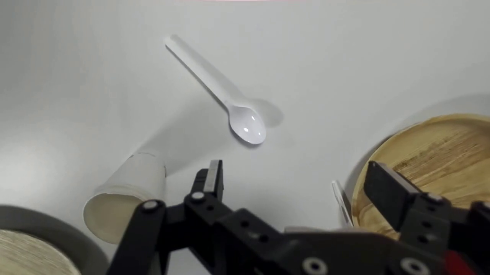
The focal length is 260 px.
Based on the image, is the thin white handle located at [213, 78] less than 5 centimeters across?
(A) Yes
(B) No
A
Looking at the frame, which way is the thin white handle located at [213, 78] from the spoon located at [247, 124], up or down?
(A) up
(B) down
A
